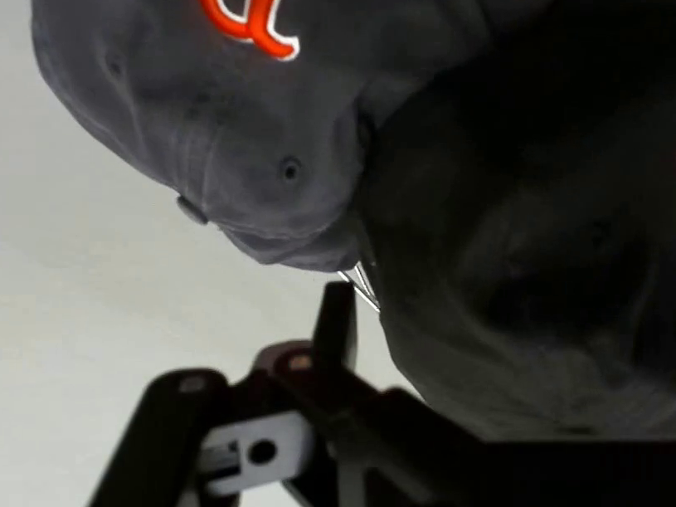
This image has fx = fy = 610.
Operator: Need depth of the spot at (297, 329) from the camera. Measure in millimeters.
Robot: around 754 mm
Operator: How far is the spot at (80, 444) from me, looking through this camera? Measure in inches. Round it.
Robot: around 24 in
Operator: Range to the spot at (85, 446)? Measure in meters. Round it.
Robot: around 0.61 m
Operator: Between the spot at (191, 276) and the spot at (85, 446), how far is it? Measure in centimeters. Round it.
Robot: around 19 cm
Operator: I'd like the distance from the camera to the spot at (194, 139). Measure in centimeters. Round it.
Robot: around 20 cm
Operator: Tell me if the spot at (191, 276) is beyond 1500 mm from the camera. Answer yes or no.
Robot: no
